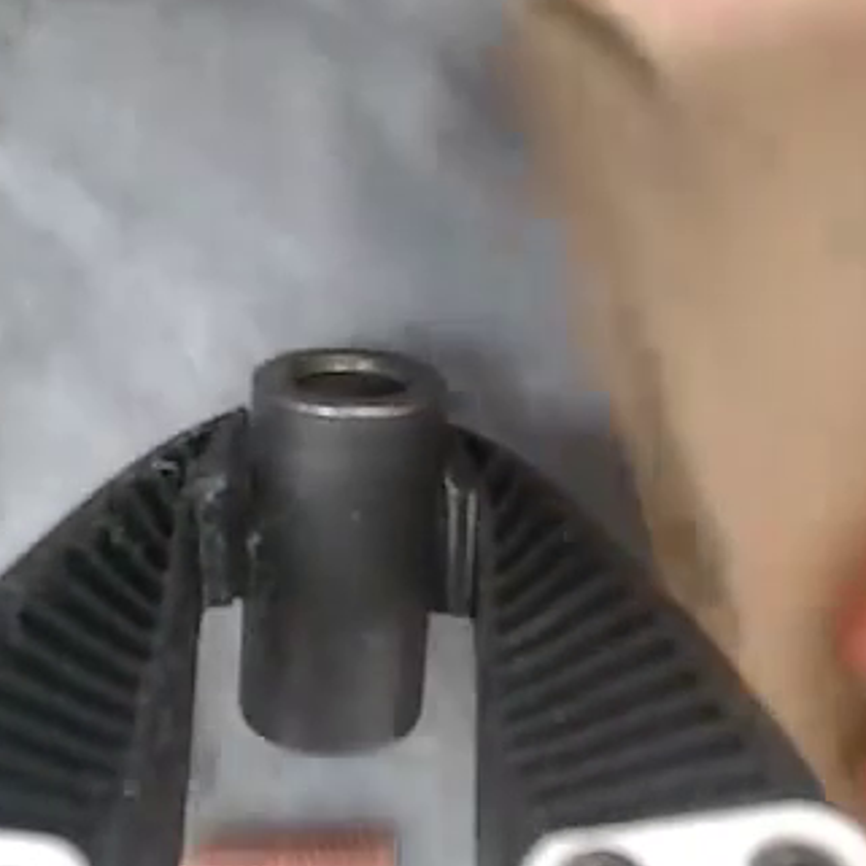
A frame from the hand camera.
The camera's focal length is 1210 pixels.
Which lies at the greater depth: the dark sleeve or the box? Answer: The box lies farther out.
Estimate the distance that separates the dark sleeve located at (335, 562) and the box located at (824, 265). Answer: Somewhere around 3 inches.
